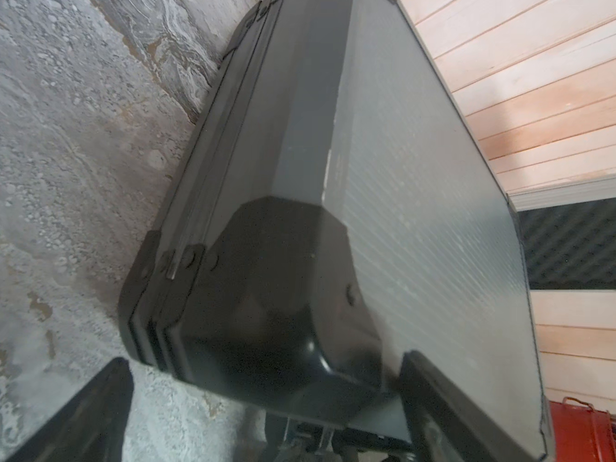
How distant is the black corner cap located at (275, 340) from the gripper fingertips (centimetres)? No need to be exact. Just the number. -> 3
